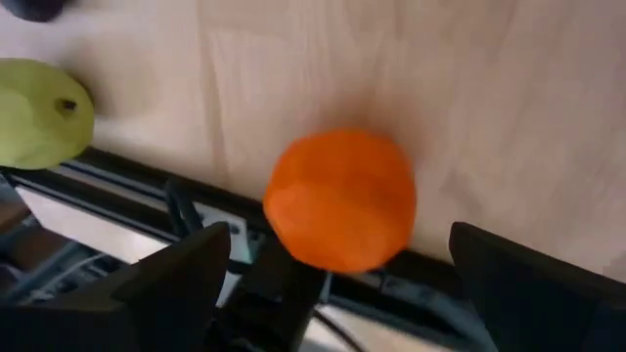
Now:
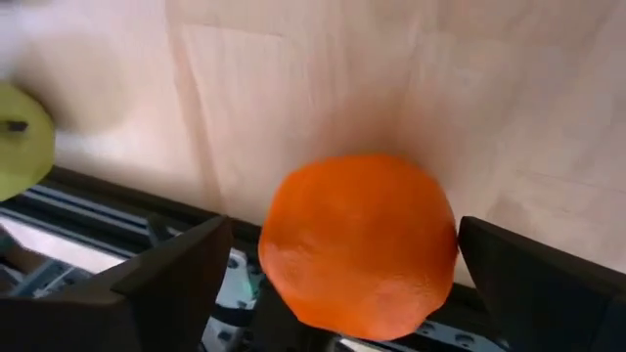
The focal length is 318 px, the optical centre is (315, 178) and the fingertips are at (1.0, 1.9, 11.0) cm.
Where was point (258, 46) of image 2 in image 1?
[267, 46]
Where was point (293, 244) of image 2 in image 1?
[293, 192]
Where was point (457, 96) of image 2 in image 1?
[413, 88]
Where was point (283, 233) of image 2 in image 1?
[284, 185]
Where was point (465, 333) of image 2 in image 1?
[427, 290]
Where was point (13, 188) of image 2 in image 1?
[60, 155]
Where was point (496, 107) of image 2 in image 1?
[441, 96]
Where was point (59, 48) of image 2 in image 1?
[107, 45]
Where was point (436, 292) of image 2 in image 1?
[399, 232]
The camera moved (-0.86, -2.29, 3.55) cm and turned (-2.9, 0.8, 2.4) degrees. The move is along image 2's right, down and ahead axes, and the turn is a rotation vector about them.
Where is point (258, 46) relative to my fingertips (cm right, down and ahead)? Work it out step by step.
Match in image 1: (267, 46)
Lens distortion: small
Without the rotation = (267, 46) rotated by (2.9, -0.8, -2.4) degrees = (255, 29)
Disparity in y = 29 - 46 = -17 px
Pixels from centre = 29 - 178 = -149 px
Depth = (focal length * move down - pixels from centre * move ahead) / disparity = (318 * (-2.29) - (-149) * 3.55) / (-17) = (-728.22 - (-528.95)) / (-17) = -199.27 / (-17) = 11.7 cm
Right of the camera = (x - centre x) * depth / focal length = (258 - 315) * 11.7 / 318 = -2.1 cm
Down from the camera = (y - centre y) * depth / focal length = (46 - 178) * 11.7 / 318 = -4.9 cm
Offset = (right, down, depth) - fingertips = (-2.1, -4.9, 11.7) - (1.0, 1.9, 11.0) = (-3.1, -6.8, 0.7) cm
Between the fingers? no
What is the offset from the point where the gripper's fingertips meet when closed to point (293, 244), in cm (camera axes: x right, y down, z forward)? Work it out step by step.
Match in image 1: (293, 192)
Lens distortion: small
Without the rotation = (293, 192) rotated by (2.9, -0.8, -2.4) degrees = (289, 177)
Disparity in y = 177 - 244 = -67 px
Pixels from centre = 177 - 178 = -1 px
Depth = (focal length * move down - pixels from centre * move ahead) / disparity = (318 * (-2.29) - (-1) * 3.55) / (-67) = (-728.22 - (-3.55)) / (-67) = -724.67 / (-67) = 10.8 cm
Right of the camera = (x - centre x) * depth / focal length = (293 - 315) * 10.8 / 318 = -0.7 cm
Down from the camera = (y - centre y) * depth / focal length = (244 - 178) * 10.8 / 318 = 2.2 cm
Offset = (right, down, depth) - fingertips = (-0.7, 2.2, 10.8) - (1.0, 1.9, 11.0) = (-1.7, 0.3, -0.2) cm
Between the fingers? yes
